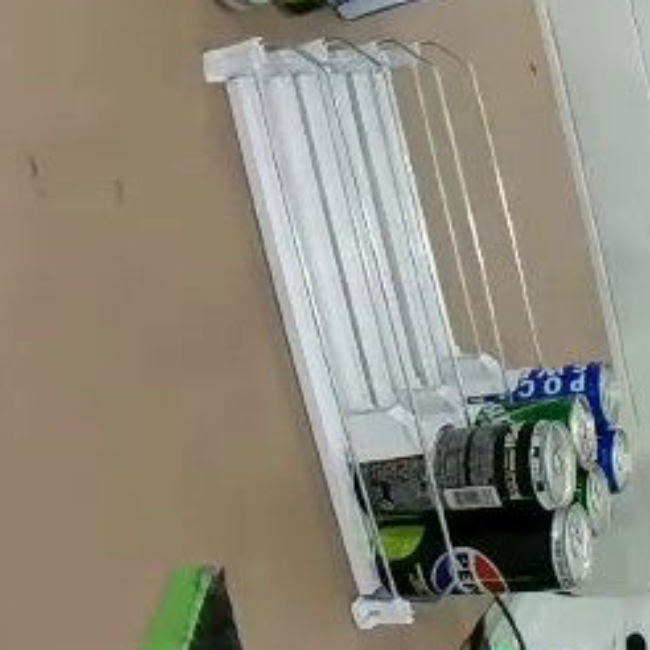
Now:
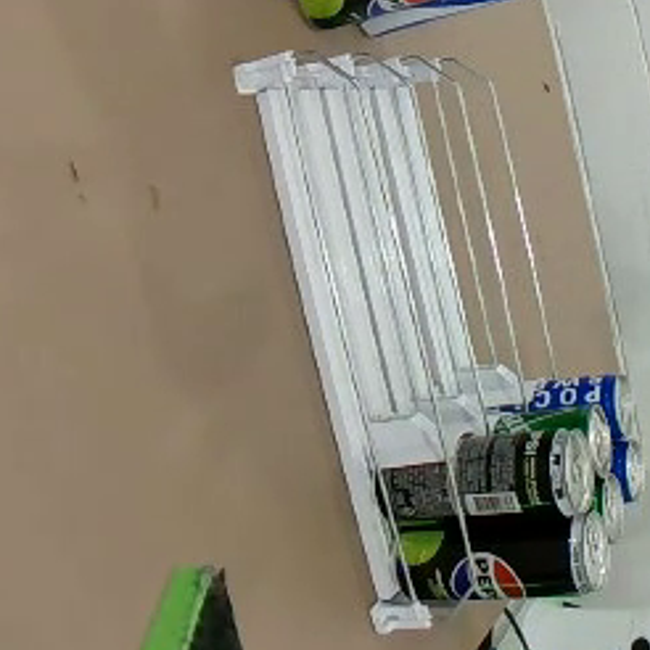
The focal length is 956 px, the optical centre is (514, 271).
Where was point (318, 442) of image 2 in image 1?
[294, 436]
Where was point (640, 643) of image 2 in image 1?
[635, 638]
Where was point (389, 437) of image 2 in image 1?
[367, 430]
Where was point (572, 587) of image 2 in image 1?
[554, 582]
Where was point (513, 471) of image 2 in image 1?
[493, 464]
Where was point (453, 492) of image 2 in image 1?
[431, 486]
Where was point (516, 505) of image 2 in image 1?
[496, 500]
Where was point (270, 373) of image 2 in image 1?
[243, 367]
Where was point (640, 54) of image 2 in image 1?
[633, 34]
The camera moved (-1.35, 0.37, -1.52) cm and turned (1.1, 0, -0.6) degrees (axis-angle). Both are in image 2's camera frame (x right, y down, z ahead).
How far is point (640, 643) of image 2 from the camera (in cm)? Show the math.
Match in image 1: (635, 638)
Lens distortion: too large to triangulate
Depth by eye ≈ 110.3 cm
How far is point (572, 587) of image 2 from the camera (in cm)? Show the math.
Match in image 1: (554, 582)
Lens distortion: too large to triangulate
Depth by eye ≈ 57.7 cm
